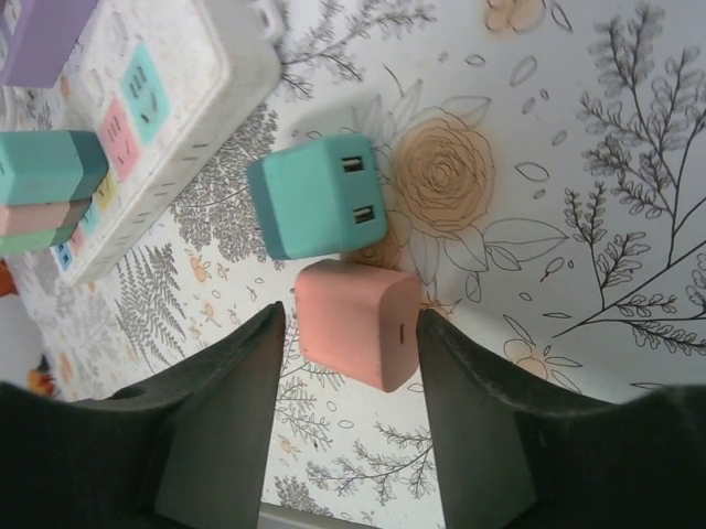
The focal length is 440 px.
Is the purple socket strip at [40, 30]'s pixel column index in the image higher than the pink plug at [356, 309]'s?
no

Suppose we store range-from-camera for the teal plug at [314, 190] and the purple socket strip at [40, 30]. Which gets the maximum of the two ranges, the teal plug at [314, 190] or the purple socket strip at [40, 30]?
the purple socket strip

If the teal plug at [314, 190] should be pushed away from the purple socket strip at [40, 30], do the fingers go on its left or right side in the camera image?
left

Does the pink plug at [356, 309] fail to be farther from the lens than the purple socket strip at [40, 30]?
yes

Scanning this photo from top to bottom, which do you reach first, the purple socket strip at [40, 30] or the teal plug at [314, 190]?
the purple socket strip

